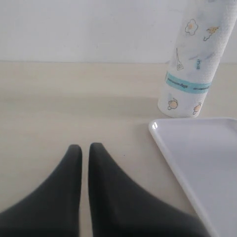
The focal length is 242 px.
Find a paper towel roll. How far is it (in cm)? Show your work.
Pixel: (195, 64)
Opposite edges: (175, 46), (218, 63)
Size in pixels = √((218 - 175)² + (63 - 46)²) = 46 px
Physical size ≈ 7.9 cm
Distance = focal length · physical size / size in pixels = 242 · 7.9 / 46 = 41.6 cm
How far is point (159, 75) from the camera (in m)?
0.64
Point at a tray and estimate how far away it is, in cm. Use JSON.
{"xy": [204, 168], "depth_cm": 35.4}
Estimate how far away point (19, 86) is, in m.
0.53
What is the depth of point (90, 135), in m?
0.40
